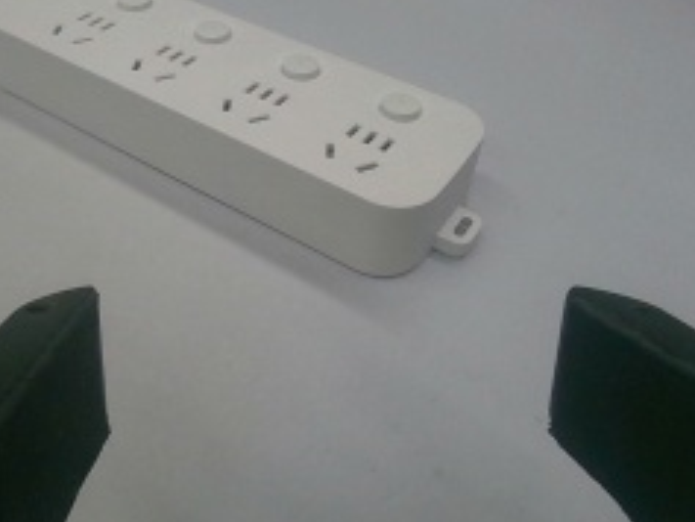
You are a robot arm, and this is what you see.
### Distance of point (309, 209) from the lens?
approximately 21.0 cm

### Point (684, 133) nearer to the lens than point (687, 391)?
no

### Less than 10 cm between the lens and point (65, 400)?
yes

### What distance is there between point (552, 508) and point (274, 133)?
approximately 13.8 cm

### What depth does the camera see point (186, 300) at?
approximately 19.8 cm

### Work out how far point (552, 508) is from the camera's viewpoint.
approximately 17.1 cm

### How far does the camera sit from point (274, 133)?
approximately 21.2 cm

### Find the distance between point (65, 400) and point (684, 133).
approximately 30.3 cm

